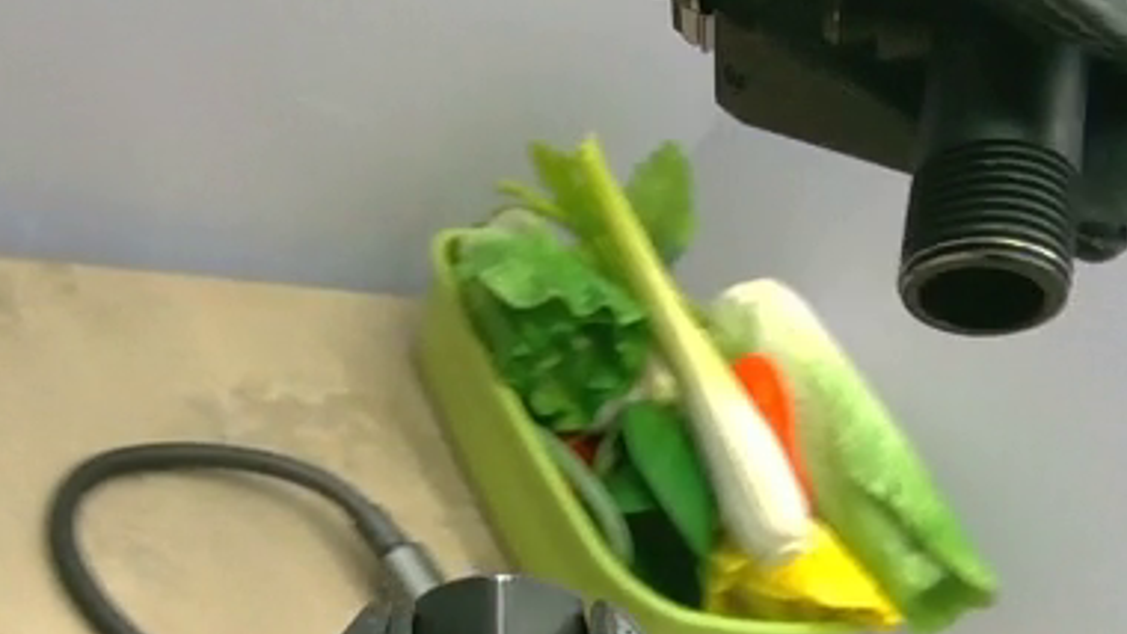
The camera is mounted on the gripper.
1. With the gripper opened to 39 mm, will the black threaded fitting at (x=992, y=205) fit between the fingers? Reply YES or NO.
YES.
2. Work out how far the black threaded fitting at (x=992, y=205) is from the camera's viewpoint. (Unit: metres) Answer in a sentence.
Seen from the camera, the black threaded fitting at (x=992, y=205) lies at a depth of 0.139 m.
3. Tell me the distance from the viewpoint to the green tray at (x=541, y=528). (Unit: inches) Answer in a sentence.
The camera is separated from the green tray at (x=541, y=528) by 26.6 in.
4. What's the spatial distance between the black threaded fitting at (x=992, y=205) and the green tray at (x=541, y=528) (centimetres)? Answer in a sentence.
The black threaded fitting at (x=992, y=205) and the green tray at (x=541, y=528) sit about 54.1 cm from each other.
